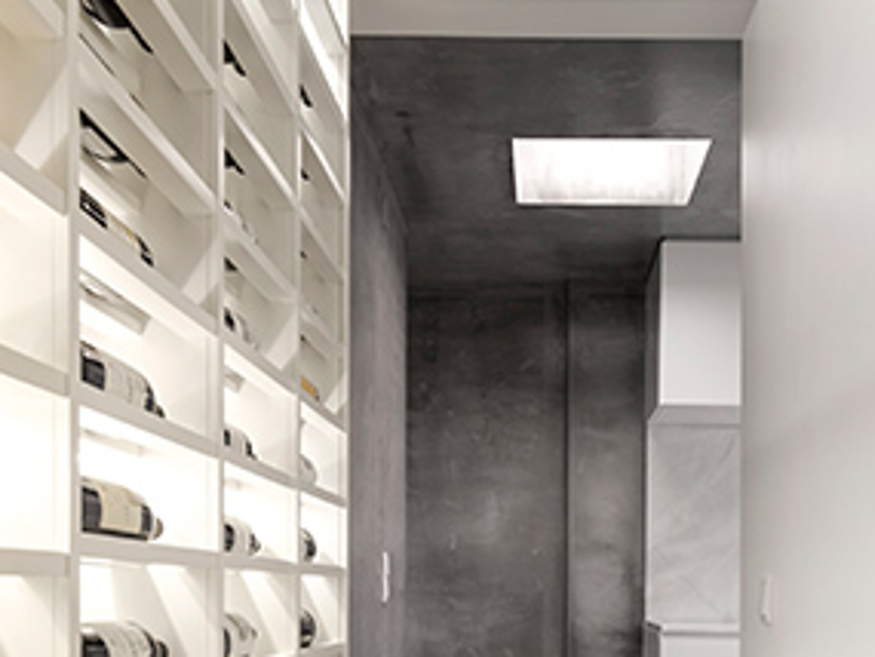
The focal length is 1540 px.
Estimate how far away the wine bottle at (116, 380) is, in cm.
177.5
